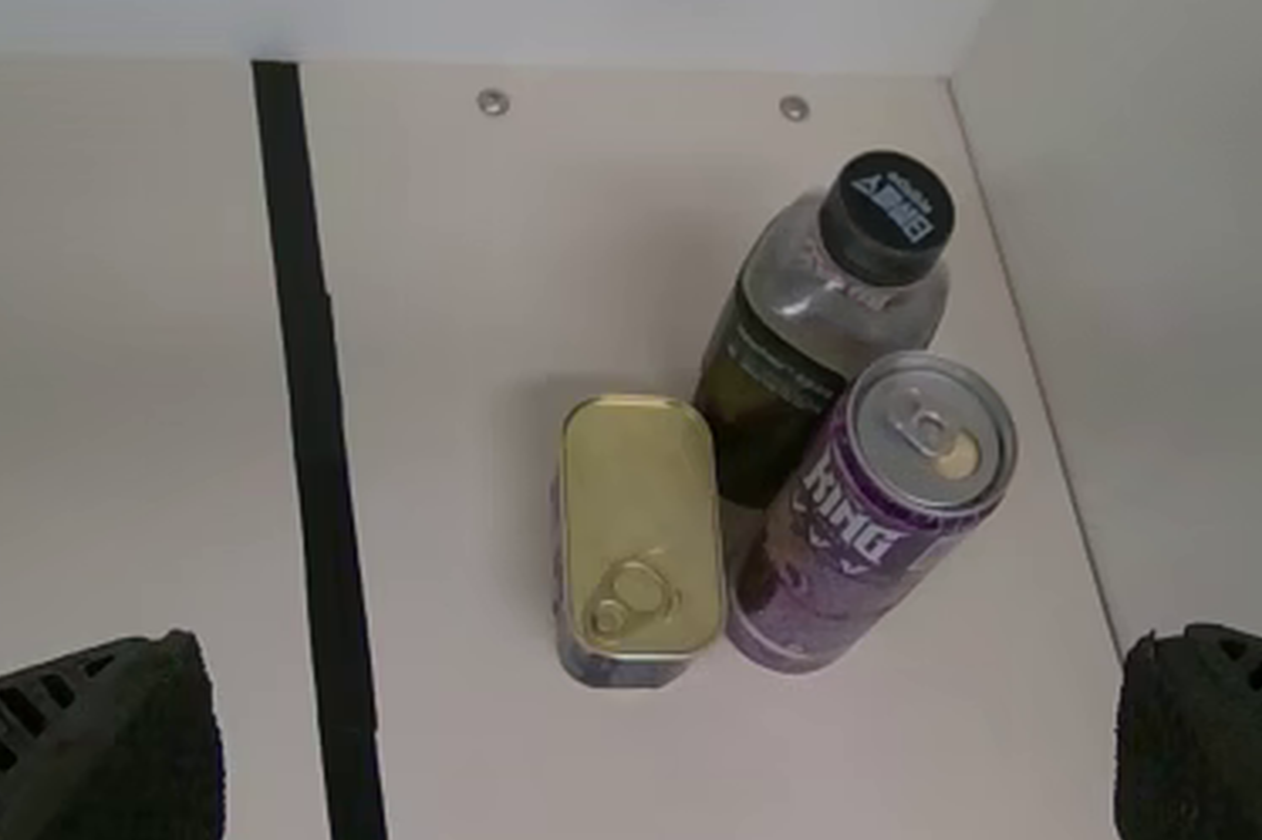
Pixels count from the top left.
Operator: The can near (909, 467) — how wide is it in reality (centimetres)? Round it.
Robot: The can near (909, 467): about 5 centimetres.
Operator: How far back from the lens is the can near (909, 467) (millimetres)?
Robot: It's 388 millimetres away.
